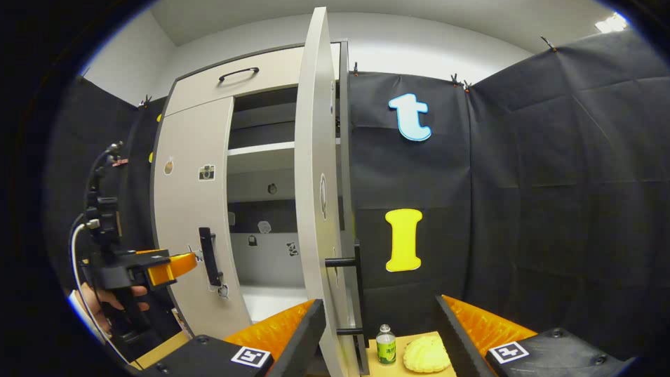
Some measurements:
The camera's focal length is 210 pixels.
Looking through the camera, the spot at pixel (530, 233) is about 18.8 inches away.
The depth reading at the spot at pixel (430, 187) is 29.8 inches.
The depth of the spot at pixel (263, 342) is 2.8 inches.
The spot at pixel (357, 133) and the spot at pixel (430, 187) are 14.2 inches apart.
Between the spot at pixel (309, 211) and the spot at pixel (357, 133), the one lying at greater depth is the spot at pixel (357, 133).
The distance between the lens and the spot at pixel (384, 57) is 30.5 inches.
